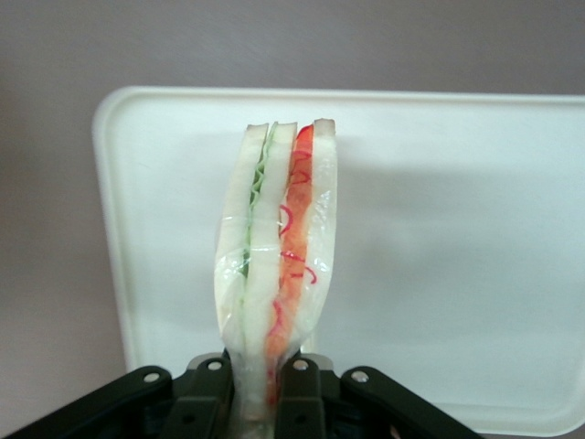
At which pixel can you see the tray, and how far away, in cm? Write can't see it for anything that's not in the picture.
(457,229), 25.4 cm
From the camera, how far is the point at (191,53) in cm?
Looks like 23.1 cm.
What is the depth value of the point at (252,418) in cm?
Around 12.0 cm.
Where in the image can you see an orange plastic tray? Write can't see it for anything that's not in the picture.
can't see it
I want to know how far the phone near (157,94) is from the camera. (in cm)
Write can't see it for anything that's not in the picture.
can't see it
